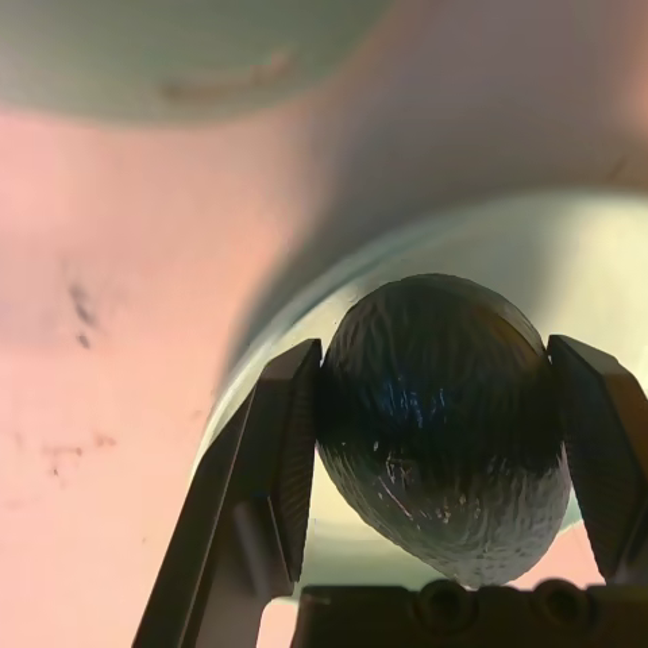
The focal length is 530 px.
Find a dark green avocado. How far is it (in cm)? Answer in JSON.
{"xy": [442, 438], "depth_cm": 10.1}
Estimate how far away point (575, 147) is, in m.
0.156
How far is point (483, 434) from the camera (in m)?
0.101
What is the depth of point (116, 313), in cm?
14.7
